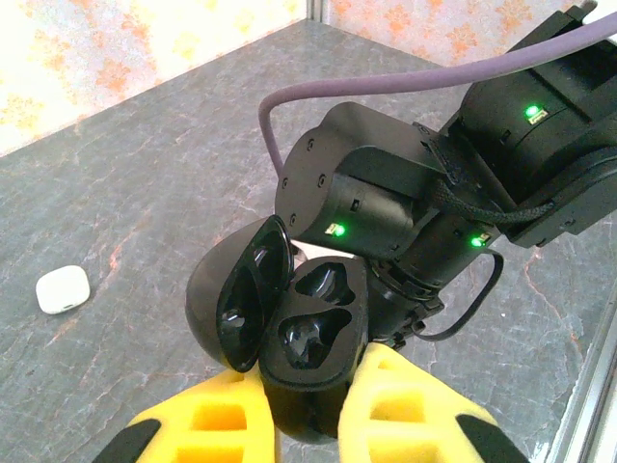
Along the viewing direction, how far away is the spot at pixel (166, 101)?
61.6 centimeters
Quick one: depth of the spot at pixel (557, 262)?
41.6 centimeters
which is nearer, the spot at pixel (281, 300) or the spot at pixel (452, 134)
the spot at pixel (281, 300)
